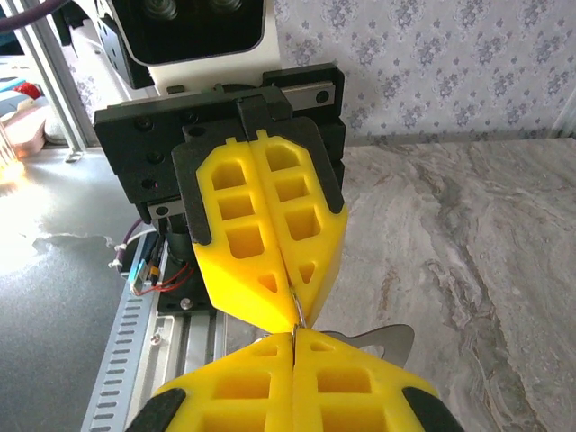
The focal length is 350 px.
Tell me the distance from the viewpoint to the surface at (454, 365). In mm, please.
370 mm

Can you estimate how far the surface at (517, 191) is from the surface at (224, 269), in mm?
640 mm

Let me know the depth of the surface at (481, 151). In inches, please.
26.9 in

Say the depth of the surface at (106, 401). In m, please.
0.342 m

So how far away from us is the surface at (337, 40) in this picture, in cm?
61.1 cm

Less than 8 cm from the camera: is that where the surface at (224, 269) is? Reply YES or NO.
NO

